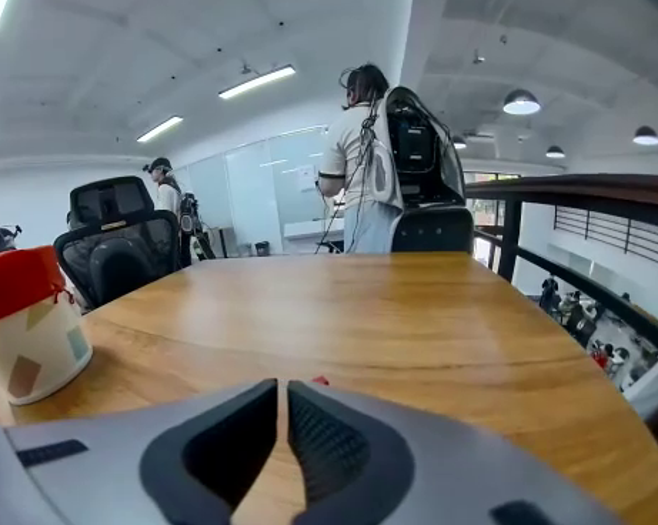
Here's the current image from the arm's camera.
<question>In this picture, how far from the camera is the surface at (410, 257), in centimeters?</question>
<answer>about 63.8 cm</answer>
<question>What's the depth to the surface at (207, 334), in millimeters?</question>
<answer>about 290 mm</answer>
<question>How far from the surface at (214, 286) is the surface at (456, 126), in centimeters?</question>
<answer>about 677.3 cm</answer>
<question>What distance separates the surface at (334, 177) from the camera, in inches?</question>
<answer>about 34.8 in</answer>
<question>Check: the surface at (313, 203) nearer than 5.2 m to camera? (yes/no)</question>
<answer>yes</answer>
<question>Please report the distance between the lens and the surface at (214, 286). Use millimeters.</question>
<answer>about 506 mm</answer>
